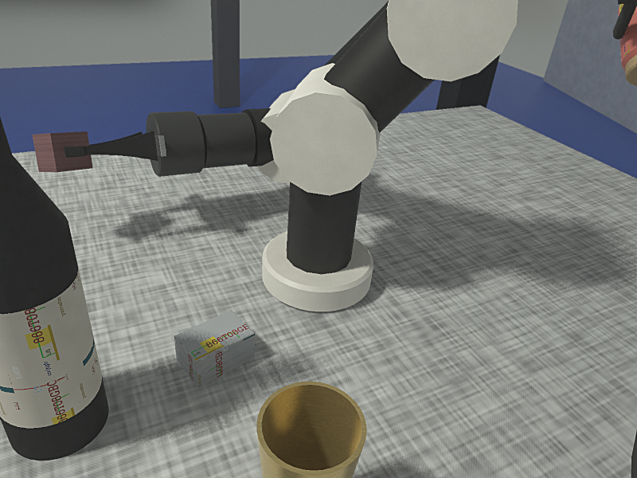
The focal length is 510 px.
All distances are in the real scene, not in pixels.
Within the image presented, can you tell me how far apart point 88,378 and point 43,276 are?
0.11 meters

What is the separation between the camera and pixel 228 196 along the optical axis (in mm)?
775

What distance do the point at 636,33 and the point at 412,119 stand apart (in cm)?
57.1

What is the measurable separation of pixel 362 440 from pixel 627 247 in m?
0.62

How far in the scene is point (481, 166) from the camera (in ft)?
3.11

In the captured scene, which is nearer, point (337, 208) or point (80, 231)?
point (337, 208)

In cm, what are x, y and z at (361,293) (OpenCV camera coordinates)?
(5.0, 6.2, 58.0)

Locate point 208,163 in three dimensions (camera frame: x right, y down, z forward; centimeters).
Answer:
(-14.0, -9.5, 64.4)

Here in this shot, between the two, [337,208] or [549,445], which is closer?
[549,445]

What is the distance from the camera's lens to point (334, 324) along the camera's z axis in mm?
553

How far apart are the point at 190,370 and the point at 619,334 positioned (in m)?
0.47

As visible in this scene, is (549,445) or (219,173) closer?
(549,445)

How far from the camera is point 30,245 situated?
12.07 inches

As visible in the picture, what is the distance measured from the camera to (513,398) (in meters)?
0.48

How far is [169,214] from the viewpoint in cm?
71.7

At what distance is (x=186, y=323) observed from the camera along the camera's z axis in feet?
1.76

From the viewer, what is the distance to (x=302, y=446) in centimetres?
36.0
